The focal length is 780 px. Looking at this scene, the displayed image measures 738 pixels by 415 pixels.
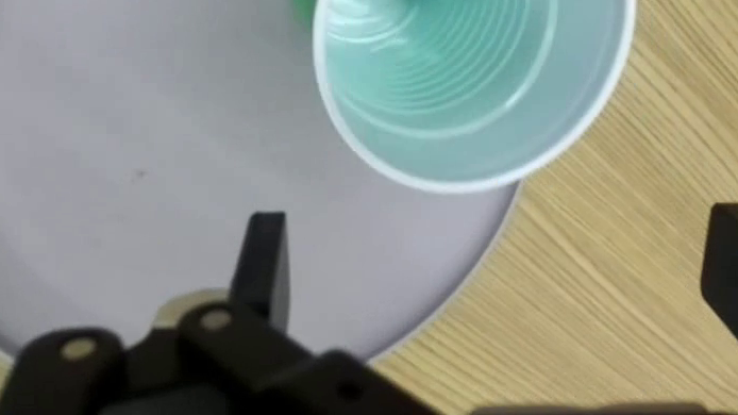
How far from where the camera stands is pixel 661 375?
46.7 centimetres

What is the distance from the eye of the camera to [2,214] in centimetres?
30.3

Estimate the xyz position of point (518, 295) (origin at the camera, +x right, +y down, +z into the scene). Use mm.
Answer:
(77, 45, 407)

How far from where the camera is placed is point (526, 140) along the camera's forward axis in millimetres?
234

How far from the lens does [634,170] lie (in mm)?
393

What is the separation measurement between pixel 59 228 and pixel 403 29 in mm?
160

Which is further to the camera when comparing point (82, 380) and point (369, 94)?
point (369, 94)

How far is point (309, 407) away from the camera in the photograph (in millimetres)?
90

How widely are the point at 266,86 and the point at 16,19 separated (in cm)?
9.6

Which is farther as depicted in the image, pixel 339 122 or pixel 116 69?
pixel 116 69

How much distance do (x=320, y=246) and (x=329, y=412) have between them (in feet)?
0.87

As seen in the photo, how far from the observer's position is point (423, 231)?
1.198 feet

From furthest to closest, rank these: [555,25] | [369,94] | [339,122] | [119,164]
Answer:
[119,164] > [369,94] > [555,25] > [339,122]

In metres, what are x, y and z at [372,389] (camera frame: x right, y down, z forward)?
(0.000, 0.021, 0.093)

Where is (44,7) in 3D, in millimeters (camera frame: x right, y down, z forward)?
(-118, -72, 276)

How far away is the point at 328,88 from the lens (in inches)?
7.59

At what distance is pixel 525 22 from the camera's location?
0.805 feet

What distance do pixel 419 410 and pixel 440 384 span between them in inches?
13.25

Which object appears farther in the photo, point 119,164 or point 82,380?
point 119,164

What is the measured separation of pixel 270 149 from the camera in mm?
327

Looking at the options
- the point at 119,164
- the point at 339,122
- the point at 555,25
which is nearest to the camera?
the point at 339,122

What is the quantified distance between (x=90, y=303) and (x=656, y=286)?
0.962 feet

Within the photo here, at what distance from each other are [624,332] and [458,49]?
0.774 feet
